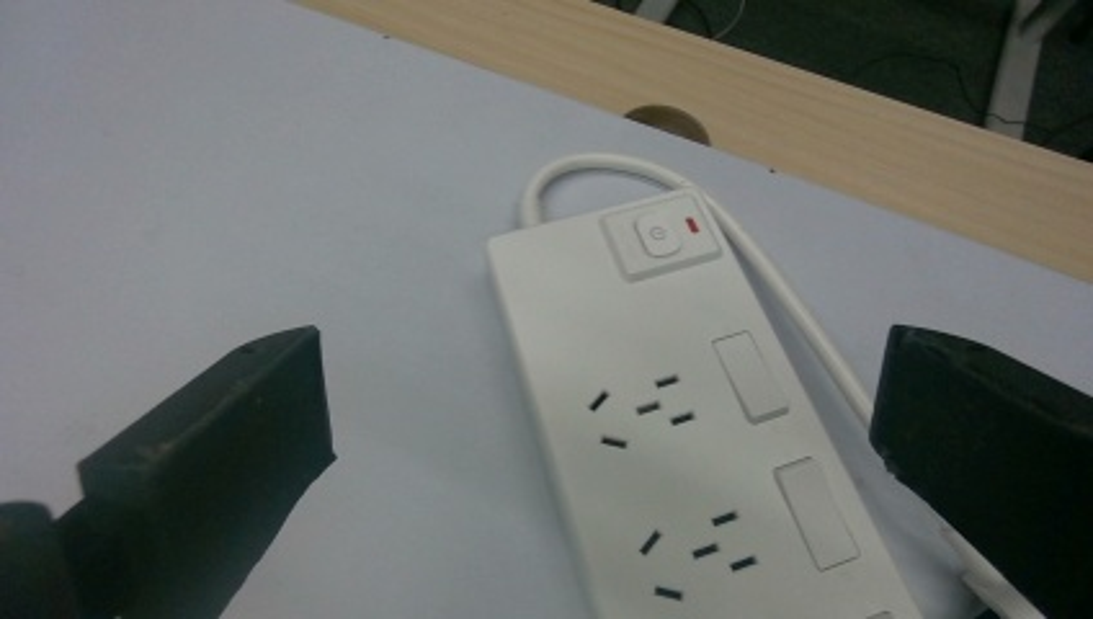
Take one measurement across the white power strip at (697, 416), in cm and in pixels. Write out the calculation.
Real size: about 8.5 cm
Endpoints: (557, 482), (795, 371)
Apparent size = sqrt((795 - 557)^2 + (482 - 371)^2) = 263 px
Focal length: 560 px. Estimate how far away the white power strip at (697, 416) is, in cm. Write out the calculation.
Depth = focal length * real size / apparent size = 560 * 8.5 / 263 = 18.1 cm
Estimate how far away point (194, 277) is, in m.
0.22
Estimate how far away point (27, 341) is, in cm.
20.8
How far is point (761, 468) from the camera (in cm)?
16.8
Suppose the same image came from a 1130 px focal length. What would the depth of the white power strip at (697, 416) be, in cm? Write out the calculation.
Depth = focal length * real size / apparent size = 1130 * 8.5 / 263 = 36.5 cm
